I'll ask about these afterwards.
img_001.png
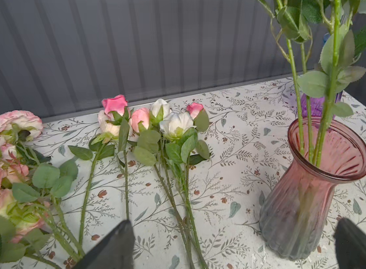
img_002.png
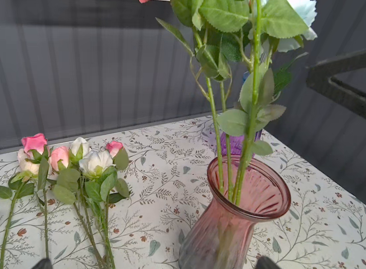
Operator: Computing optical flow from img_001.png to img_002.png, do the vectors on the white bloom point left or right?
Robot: left
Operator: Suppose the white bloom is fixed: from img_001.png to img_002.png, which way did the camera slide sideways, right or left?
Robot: right
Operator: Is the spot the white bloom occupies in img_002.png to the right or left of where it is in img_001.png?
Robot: left
